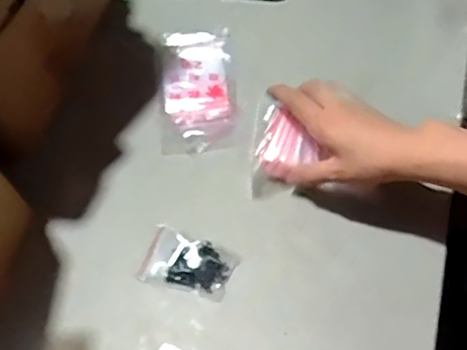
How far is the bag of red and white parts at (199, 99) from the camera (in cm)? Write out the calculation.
Opposite edges: (197, 32), (201, 153)
Real size ≈ 13.4 cm
Apparent size = √((201 - 197)² + (153 - 32)²) = 121 px
Focal length ≈ 580 px
Distance = focal length × real size / apparent size = 580 × 13.4 / 121 = 64.2 cm
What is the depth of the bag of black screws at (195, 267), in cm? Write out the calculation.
Opposite edges: (148, 250), (229, 279)
Real size ≈ 8.1 cm
Apparent size = √((229 - 148)² + (279 - 250)²) = 86 px
Distance = focal length × real size / apparent size = 580 × 8.1 / 86 = 54.6 cm
